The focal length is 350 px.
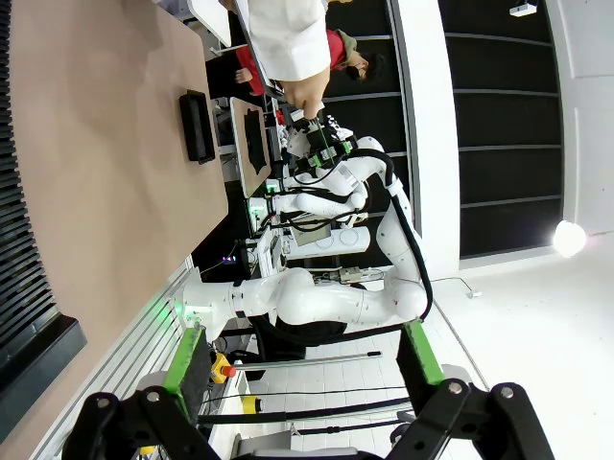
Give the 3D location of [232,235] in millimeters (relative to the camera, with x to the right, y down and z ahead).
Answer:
(-448, 0, 2081)

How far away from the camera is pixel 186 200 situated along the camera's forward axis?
2.524 feet

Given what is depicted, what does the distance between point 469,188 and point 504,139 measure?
945mm

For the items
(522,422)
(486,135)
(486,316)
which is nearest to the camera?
(522,422)

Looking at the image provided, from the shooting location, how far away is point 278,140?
4006 millimetres

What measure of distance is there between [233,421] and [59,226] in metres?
0.575

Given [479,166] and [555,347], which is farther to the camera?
[479,166]

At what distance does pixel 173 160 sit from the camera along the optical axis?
27.87 inches

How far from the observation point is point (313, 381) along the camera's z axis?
3.459m

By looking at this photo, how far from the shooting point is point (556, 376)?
8.782 ft

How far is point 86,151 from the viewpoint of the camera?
402mm

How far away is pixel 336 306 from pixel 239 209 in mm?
1191

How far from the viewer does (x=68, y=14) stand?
1.073ft

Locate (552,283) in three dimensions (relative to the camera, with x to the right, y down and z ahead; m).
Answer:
(3.602, 0.703, 4.175)

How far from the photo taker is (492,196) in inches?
188.19

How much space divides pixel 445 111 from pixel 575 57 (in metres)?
2.455

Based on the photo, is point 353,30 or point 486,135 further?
point 486,135

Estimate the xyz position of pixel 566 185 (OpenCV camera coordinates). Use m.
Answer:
(4.295, -0.824, 4.569)

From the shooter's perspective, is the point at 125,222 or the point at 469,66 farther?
the point at 469,66

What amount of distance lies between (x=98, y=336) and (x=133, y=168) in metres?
0.293

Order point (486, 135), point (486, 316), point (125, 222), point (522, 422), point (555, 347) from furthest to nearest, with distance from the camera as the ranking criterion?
point (486, 135) → point (486, 316) → point (555, 347) → point (125, 222) → point (522, 422)

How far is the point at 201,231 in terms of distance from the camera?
84.9 cm

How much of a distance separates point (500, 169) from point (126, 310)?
17.623 ft
